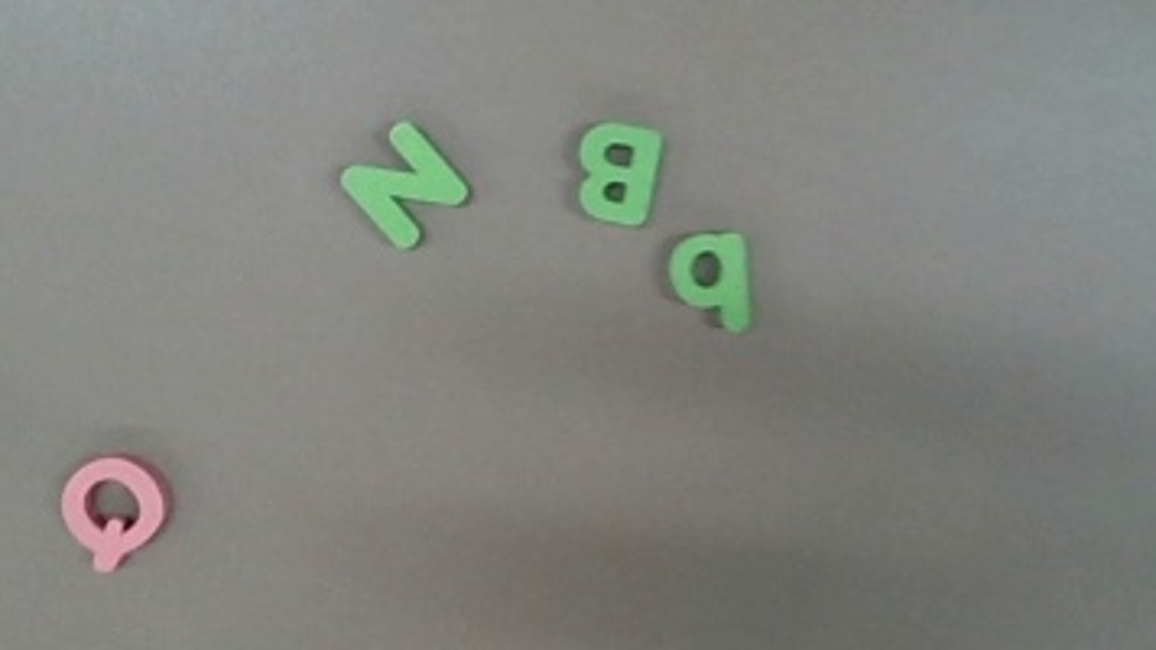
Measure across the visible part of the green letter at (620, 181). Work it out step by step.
True size ≈ 3.1 cm
Opposite edges: (620, 125), (620, 222)
Apparent size = 222 − 125 = 97 px
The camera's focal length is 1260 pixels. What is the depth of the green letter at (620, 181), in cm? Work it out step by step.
Depth = focal length × true size / apparent size = 1260 × 3.1 / 97 = 40.3 cm
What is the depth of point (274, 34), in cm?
39.7
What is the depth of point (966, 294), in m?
0.421
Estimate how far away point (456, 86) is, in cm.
40.2
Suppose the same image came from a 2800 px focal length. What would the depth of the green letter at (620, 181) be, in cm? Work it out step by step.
Depth = focal length × true size / apparent size = 2800 × 3.1 / 97 = 89.5 cm
